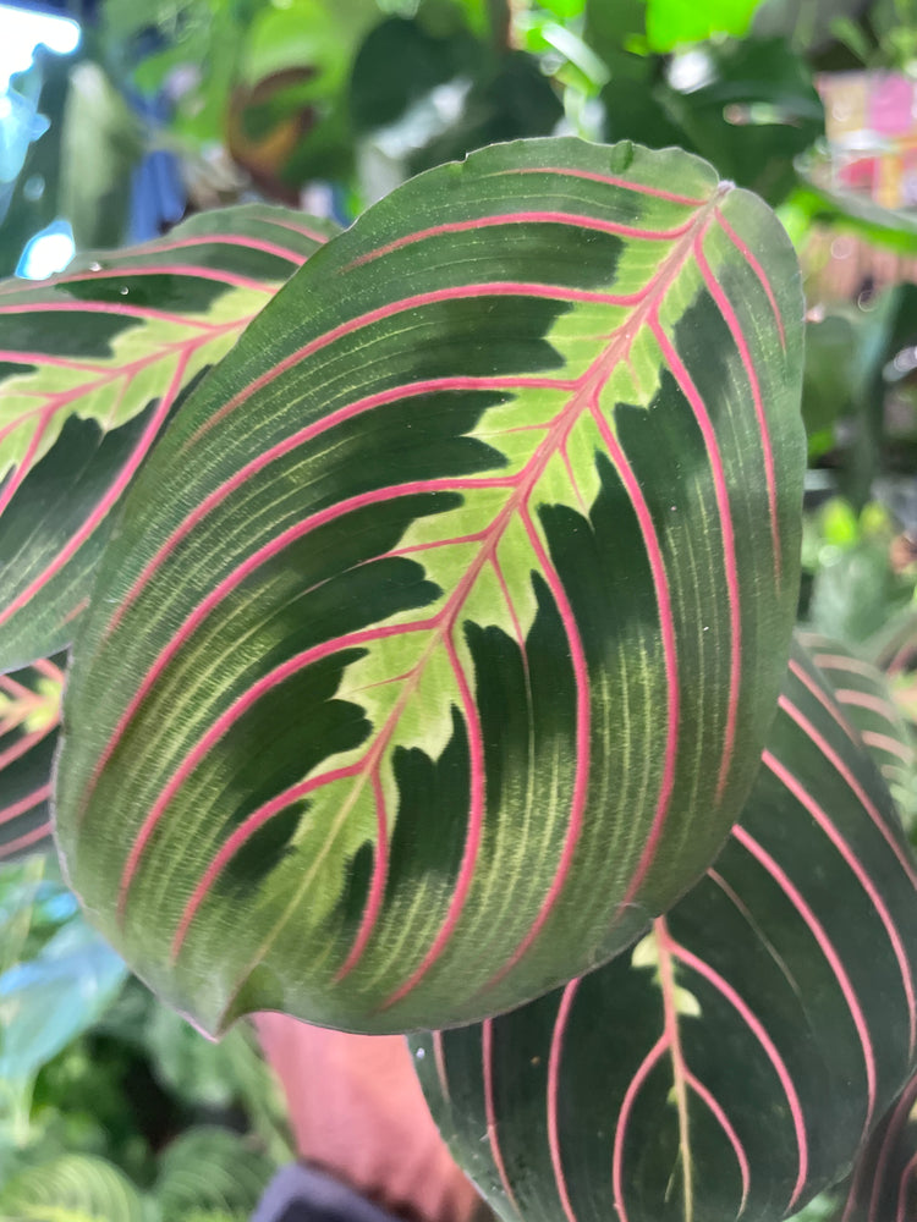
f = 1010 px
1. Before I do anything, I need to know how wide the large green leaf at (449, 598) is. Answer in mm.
Roughly 78 mm
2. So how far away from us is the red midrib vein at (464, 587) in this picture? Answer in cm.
Roughly 11.9 cm
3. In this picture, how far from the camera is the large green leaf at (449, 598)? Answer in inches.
Roughly 4.7 in
